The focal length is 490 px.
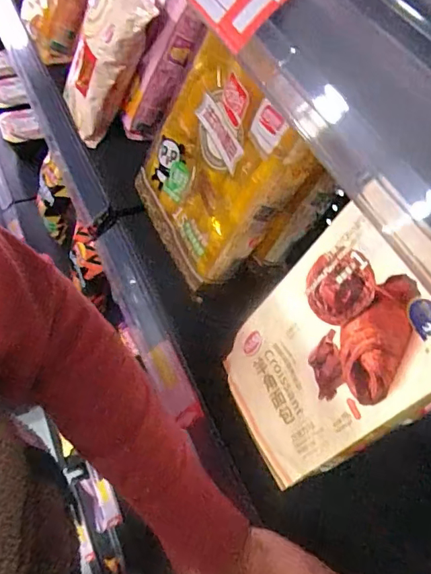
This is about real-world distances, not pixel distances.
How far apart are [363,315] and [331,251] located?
0.054 meters

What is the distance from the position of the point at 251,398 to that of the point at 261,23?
1.143 feet

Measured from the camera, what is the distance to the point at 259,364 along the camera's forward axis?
0.442 m

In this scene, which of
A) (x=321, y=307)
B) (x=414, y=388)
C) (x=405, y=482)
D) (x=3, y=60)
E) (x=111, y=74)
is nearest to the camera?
(x=414, y=388)

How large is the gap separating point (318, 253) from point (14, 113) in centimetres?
123.0

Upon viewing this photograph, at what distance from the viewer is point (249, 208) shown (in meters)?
0.455

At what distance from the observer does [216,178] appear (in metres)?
0.483

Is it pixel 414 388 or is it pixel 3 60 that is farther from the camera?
pixel 3 60

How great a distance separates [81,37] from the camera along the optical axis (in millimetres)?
604

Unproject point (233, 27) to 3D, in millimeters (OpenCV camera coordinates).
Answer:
(6, -83, 156)

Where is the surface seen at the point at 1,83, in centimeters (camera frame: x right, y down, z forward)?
(-64.0, -61.1, 146.2)

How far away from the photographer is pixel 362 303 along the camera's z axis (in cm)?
35.7

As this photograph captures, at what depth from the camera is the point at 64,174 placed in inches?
44.70

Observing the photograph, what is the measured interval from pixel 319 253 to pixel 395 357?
0.315 ft

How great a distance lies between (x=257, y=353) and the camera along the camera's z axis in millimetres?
443

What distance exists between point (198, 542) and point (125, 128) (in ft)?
1.668

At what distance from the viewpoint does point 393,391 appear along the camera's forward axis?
1.107ft

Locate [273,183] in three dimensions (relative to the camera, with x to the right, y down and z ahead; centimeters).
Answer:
(5.1, -9.1, 43.1)

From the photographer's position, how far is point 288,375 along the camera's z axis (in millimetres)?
417

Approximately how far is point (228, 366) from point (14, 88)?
52.21 inches

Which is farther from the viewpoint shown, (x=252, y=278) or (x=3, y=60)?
(x=3, y=60)

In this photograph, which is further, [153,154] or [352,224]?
[153,154]

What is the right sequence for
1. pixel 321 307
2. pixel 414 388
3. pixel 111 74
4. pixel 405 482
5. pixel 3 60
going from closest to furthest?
1. pixel 414 388
2. pixel 321 307
3. pixel 405 482
4. pixel 111 74
5. pixel 3 60
